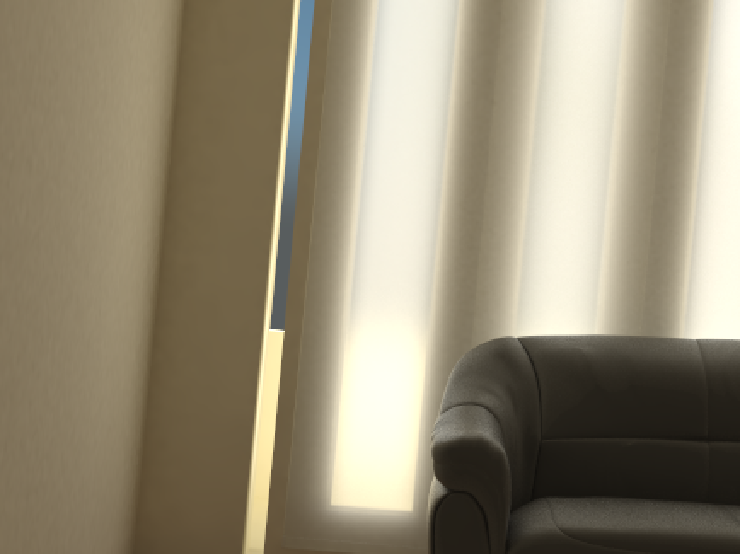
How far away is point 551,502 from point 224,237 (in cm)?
147

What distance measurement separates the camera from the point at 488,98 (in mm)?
4923

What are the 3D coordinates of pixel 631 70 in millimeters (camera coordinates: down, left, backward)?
(-678, -859, -4899)

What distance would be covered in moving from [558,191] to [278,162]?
923 millimetres

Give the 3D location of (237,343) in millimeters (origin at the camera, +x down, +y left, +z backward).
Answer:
(216, 427, -4997)

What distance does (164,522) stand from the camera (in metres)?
5.02

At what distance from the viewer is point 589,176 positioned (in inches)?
193

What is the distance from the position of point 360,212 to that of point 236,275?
0.46 metres

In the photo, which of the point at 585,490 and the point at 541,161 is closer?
the point at 585,490

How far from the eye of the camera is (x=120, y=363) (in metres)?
4.52

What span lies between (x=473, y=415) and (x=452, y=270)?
0.74 m

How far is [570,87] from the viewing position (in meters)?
4.91

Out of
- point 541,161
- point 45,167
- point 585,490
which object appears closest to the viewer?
point 45,167

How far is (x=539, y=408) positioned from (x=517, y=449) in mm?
149

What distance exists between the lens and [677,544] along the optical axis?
12.8 ft

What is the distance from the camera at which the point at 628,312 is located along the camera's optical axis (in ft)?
16.1

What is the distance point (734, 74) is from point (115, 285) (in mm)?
2102

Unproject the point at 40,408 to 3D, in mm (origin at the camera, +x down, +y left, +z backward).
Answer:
(307, 771, -3645)

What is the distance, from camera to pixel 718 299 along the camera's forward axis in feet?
16.1

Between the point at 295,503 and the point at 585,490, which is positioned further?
the point at 295,503

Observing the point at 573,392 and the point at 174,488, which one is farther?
the point at 174,488

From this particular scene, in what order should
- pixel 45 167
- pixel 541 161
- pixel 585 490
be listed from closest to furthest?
1. pixel 45 167
2. pixel 585 490
3. pixel 541 161

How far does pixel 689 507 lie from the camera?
4.15m
